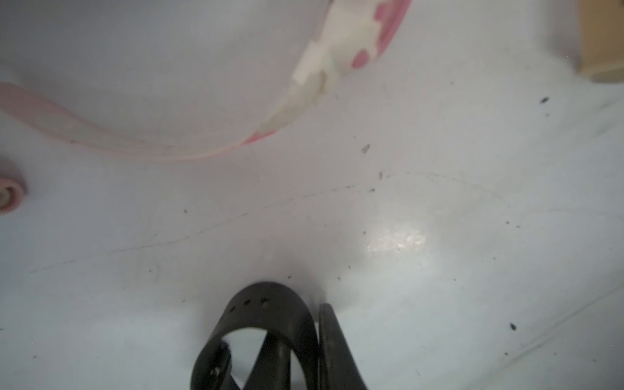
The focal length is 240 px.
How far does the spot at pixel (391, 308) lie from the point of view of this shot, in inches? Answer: About 3.9 inches.
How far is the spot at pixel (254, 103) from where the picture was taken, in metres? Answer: The spot at pixel (254, 103) sits about 0.070 metres away.
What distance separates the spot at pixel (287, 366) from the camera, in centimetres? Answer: Estimated at 6.7 centimetres.
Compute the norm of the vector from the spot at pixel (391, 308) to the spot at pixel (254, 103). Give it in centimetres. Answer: approx 9.0 centimetres
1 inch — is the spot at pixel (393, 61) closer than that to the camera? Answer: No
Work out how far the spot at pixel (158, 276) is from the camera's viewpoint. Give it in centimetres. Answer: Roughly 9.0 centimetres.
